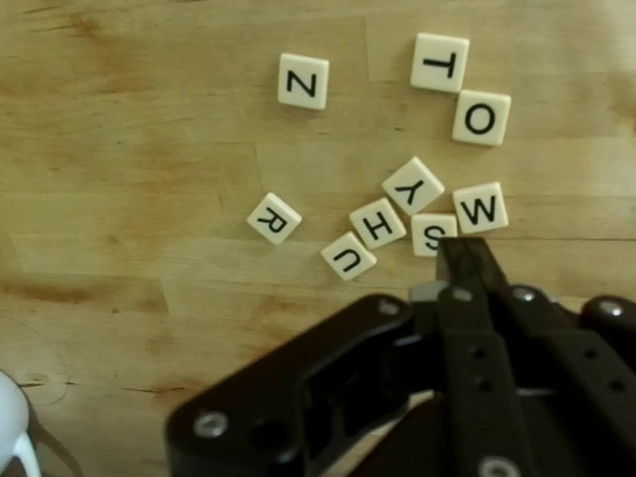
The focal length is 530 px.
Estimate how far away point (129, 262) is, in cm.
26.6
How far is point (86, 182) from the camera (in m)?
0.25
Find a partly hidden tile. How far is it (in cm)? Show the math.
Location: (351, 260)
Endpoints: (335, 241), (362, 272)
Size in the image = √((362 - 335)² + (272 - 241)²) = 41 px
Real size ≈ 1.8 cm
Distance from the camera = focal length × real size / size in the image = 530 × 1.8 / 41 = 23.3 cm
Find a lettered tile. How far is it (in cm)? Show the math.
Location: (441, 51)
Endpoints: (435, 89), (443, 36)
Size in the image = √((443 - 435)² + (89 - 36)²) = 54 px
Real size ≈ 1.8 cm
Distance from the camera = focal length × real size / size in the image = 530 × 1.8 / 54 = 17.7 cm
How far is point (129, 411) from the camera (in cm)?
31.8
